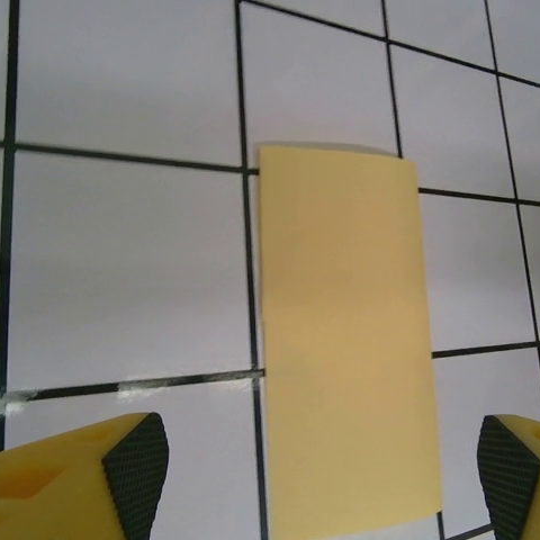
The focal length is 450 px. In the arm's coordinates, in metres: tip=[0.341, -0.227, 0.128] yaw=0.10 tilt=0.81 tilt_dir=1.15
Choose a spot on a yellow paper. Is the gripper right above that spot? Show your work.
Yellow paper: pixel (352, 421)
Spot straight below the gripper: (199, 402)
Gap right in the image ~ 0.077 m
Gap up in the image ~ -0.012 m
Image right, in the arm's axes = (cos(yaw), sin(yaw)) = (cos(0.10), sin(0.10)) = (0.995, 0.100)
Image up, in the arm's axes = (-sin(yaw), cos(yaw)) = (-0.100, 0.995)
Move = gap right * image right + gap up * image up = 0.077 * (0.995, 0.100) + (-0.012) * (-0.100, 0.995) = (0.078, -0.004) m
Goal = tip + move = (0.341, -0.227) + (0.078, -0.004) = (0.419, -0.231) m
Distance to move = sqrt(0.078**2 + (-0.004)**2) = 0.078 m
Lined up (within 0.02 m)? 0.078 >= 0.02, so no
